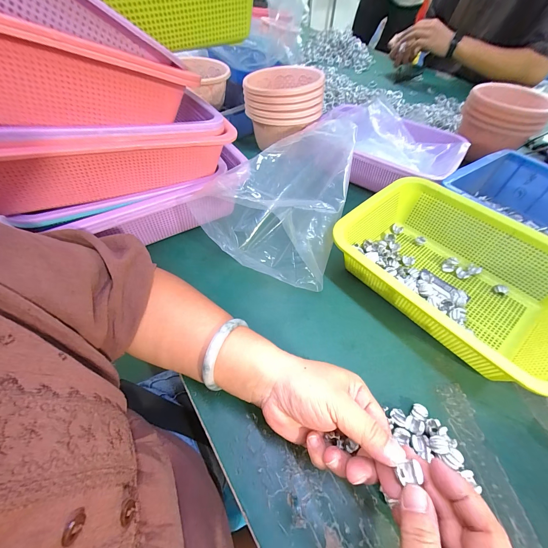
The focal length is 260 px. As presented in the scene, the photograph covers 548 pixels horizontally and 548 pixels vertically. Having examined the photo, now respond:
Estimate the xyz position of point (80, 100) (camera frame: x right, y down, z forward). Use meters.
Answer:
(-0.171, -0.153, 0.233)

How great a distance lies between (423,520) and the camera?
159mm

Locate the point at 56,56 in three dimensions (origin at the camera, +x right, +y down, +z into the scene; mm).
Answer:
(-166, -166, 202)

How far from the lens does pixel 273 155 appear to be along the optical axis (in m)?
0.359

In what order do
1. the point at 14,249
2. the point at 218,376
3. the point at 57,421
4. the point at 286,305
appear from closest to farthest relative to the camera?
the point at 57,421 < the point at 14,249 < the point at 218,376 < the point at 286,305

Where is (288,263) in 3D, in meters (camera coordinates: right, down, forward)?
(0.021, -0.016, 0.383)

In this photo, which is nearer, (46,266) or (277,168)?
(46,266)

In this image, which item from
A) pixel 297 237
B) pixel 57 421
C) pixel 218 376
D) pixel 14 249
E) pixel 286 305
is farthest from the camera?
pixel 286 305

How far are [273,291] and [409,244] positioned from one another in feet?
0.745

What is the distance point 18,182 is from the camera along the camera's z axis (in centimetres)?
25.0

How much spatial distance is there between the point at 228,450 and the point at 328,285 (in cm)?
22.5

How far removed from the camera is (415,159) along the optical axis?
510 mm

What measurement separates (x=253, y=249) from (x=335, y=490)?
0.291m

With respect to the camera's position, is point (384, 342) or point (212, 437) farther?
point (384, 342)

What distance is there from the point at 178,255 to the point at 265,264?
0.132 metres

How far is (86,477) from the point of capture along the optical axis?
14.7 cm

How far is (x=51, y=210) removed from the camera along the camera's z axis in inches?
11.40

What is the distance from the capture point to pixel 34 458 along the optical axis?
0.132m

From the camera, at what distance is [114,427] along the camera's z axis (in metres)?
0.184

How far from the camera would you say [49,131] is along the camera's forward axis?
0.233 m

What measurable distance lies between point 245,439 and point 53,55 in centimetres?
35.6

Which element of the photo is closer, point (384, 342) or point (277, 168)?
point (384, 342)

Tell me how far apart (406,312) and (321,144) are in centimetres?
27.5
